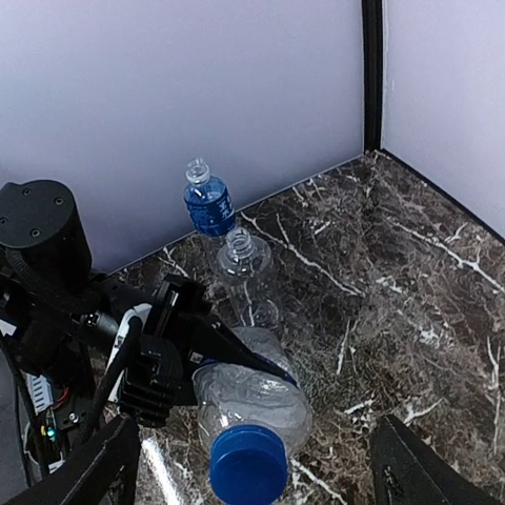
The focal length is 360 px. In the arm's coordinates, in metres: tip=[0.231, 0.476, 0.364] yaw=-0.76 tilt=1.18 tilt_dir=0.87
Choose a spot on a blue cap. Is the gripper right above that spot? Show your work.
Blue cap: pixel (249, 467)
Where the gripper would land: (272, 458)
Error right in the image ~ -0.009 m
Error up in the image ~ -0.004 m
Image right, in the arm's axes = (cos(yaw), sin(yaw)) = (cos(-0.76), sin(-0.76)) = (0.725, -0.689)
Image up, in the arm's axes = (-sin(yaw), cos(yaw)) = (0.689, 0.725)
Move = error right * image right + error up * image up = -0.009 * (0.725, -0.689) + (-0.004) * (0.689, 0.725) = (-0.009, 0.003) m
Target = tip + move = (0.231, 0.476) + (-0.009, 0.003) = (0.222, 0.479) m
Length of the move = sqrt((-0.009)**2 + 0.003**2) = 0.009 m
Lined up (within 0.02 m)? 0.009 < 0.02, so yes
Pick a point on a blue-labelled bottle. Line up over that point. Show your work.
Blue-labelled bottle: pixel (207, 199)
Where the gripper would land: (272, 458)
Error right in the image ~ -0.096 m
Error up in the image ~ 0.352 m
Image right, in the arm's axes = (cos(yaw), sin(yaw)) = (cos(-0.76), sin(-0.76)) = (0.725, -0.689)
Image up, in the arm's axes = (-sin(yaw), cos(yaw)) = (0.689, 0.725)
Move = error right * image right + error up * image up = -0.096 * (0.725, -0.689) + 0.352 * (0.689, 0.725) = (0.173, 0.321) m
Target = tip + move = (0.231, 0.476) + (0.173, 0.321) = (0.404, 0.797) m
Length of the move = sqrt(0.173**2 + 0.321**2) = 0.365 m
Lined up before moving (within 0.02 m)? 0.365 >= 0.02, so no
